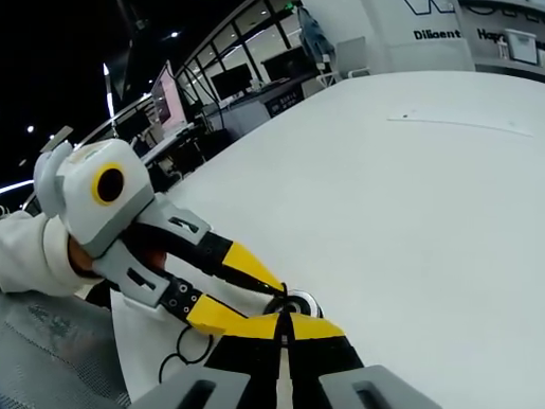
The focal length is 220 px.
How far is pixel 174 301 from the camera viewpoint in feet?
0.396

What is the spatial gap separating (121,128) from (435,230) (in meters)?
3.865

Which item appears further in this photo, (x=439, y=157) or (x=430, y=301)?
(x=439, y=157)

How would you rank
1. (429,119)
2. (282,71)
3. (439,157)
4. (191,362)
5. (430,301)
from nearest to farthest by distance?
(430,301), (191,362), (439,157), (429,119), (282,71)

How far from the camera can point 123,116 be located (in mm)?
4387

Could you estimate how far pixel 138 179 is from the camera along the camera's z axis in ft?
0.459

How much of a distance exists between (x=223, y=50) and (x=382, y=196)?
4960mm

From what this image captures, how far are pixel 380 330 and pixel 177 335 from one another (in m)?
0.184

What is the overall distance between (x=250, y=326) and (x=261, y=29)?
168.20 inches

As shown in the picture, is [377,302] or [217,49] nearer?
[377,302]

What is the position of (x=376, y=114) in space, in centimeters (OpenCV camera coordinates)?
(21.7, -19.0, 41.0)

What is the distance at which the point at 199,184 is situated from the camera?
0.499m

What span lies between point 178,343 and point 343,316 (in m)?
0.154

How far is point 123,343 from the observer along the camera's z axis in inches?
7.52

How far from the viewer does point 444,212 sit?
0.530ft

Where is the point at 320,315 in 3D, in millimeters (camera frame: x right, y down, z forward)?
(32, 75, 136)

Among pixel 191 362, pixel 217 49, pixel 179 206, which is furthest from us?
pixel 217 49

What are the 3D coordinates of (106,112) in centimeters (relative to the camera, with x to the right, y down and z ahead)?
(-400.6, -222.5, 396.9)

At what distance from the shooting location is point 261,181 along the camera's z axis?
36.9cm

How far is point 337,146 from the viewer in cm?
35.7

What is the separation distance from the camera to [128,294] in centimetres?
11.6

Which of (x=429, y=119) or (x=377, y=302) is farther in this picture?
(x=429, y=119)

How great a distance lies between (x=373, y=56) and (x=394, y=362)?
239.4cm
